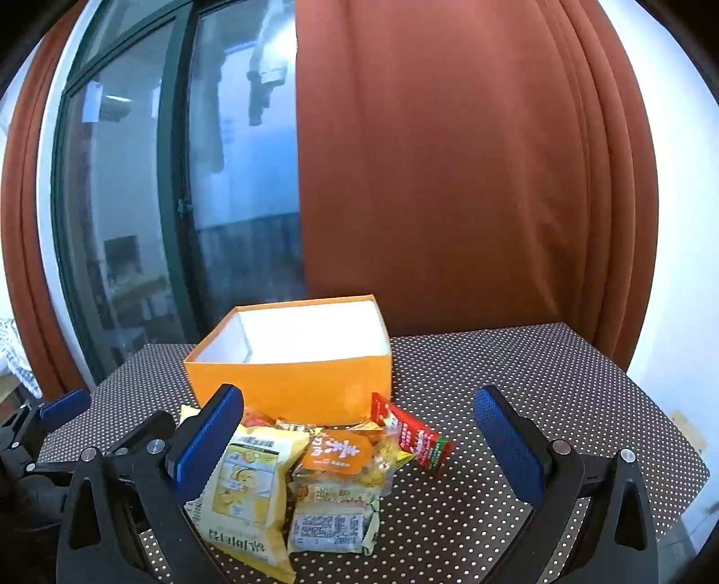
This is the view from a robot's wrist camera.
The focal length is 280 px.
| the spot at pixel (156, 330) distance from lens | 35.2 inches |
| Euclidean the spot at pixel (510, 438)–the spot at pixel (423, 398) | 14.0 inches |
| distance camera to the spot at pixel (423, 398) | 16.0 inches |
